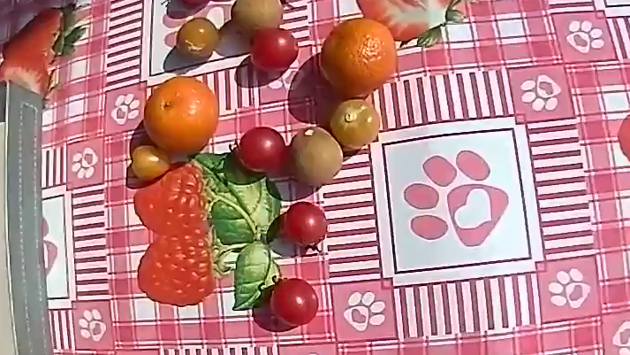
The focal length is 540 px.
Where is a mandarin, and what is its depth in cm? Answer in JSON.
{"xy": [180, 114], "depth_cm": 25.7}
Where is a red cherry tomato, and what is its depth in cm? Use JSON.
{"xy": [292, 301], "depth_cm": 24.8}
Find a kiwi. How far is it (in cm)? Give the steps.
Position in the image: (315, 155)
Edges: (298, 182), (329, 133)
Size in pixels = sqrt((329 - 298)**2 + (182 - 133)**2) = 58 px
True size ~ 2.7 cm
Depth = focal length * true size / size in pixels = 540 * 2.7 / 58 = 25.1 cm
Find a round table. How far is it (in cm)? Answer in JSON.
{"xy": [535, 232], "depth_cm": 24.7}
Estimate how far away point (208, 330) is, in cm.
27.4
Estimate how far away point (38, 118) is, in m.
0.31
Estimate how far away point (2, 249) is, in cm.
30.6
